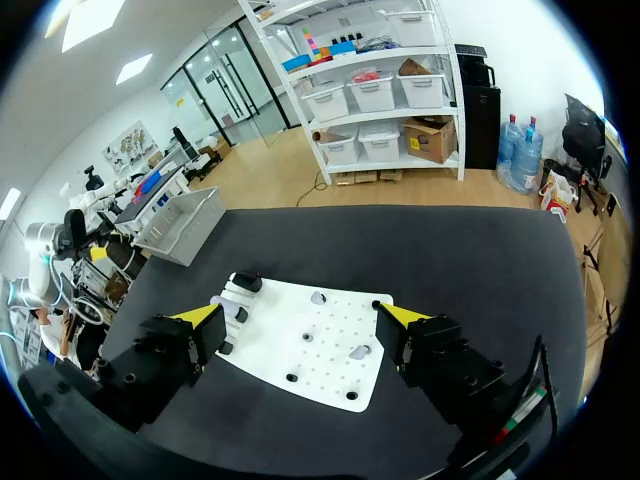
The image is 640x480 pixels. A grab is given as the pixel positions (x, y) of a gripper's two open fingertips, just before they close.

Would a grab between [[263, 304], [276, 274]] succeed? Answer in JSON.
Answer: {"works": false, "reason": "slips"}

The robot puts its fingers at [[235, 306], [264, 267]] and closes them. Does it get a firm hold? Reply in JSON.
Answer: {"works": false, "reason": "blocked"}

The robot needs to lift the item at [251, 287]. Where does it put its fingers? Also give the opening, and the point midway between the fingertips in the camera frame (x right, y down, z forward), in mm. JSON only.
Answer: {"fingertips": [[237, 300], [261, 269]], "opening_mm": 71, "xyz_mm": [-102, 90, 353]}

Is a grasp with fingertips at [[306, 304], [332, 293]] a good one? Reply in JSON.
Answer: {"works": true}

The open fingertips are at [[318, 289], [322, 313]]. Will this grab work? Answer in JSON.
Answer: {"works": true}

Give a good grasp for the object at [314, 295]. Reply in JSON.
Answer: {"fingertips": [[316, 318], [323, 284]]}

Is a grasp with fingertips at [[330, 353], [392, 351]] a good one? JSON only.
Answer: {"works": true}

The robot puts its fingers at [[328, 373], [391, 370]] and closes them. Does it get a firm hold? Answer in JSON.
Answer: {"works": false, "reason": "misses"}

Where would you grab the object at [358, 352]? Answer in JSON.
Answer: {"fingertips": [[353, 342], [369, 365]]}

